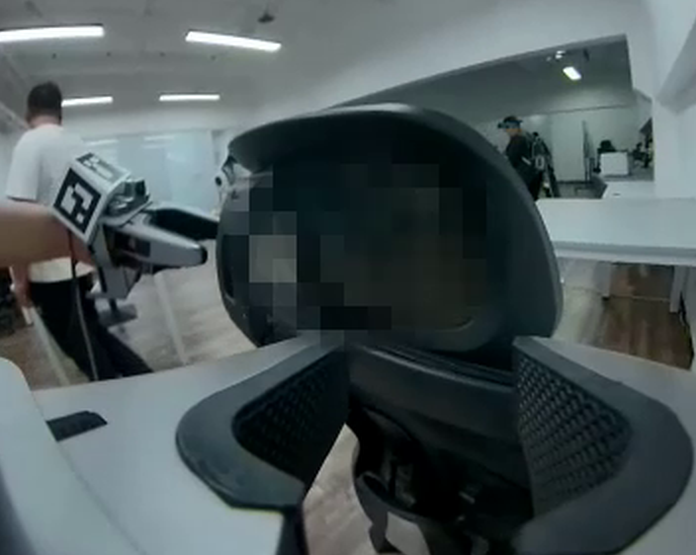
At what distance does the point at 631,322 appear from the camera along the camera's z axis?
55.49 inches

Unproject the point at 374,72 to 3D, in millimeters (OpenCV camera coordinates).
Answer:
(264, -2942, 3655)

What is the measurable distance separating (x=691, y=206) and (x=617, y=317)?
85.9cm

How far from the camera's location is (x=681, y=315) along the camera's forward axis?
1.235 metres

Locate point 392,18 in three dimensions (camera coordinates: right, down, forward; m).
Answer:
(0.435, -3.507, 3.074)

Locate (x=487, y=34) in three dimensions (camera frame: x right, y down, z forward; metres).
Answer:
(1.420, -2.588, 2.253)

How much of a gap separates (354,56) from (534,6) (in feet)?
9.424

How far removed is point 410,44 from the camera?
304.2 centimetres

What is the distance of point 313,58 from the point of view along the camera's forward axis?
4.605 meters

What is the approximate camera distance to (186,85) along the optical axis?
5.565 meters

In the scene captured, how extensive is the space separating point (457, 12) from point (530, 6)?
3.058 ft

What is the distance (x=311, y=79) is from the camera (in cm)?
482.4

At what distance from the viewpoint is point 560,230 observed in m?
1.146

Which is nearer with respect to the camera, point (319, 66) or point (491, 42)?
point (491, 42)

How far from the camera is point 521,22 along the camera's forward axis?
1927 mm

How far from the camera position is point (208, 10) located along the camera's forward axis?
3.273m

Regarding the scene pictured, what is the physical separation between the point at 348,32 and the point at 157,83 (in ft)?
14.904

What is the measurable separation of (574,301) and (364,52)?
4311 mm

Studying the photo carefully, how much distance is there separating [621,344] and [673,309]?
0.593m

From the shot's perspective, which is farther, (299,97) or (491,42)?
(299,97)
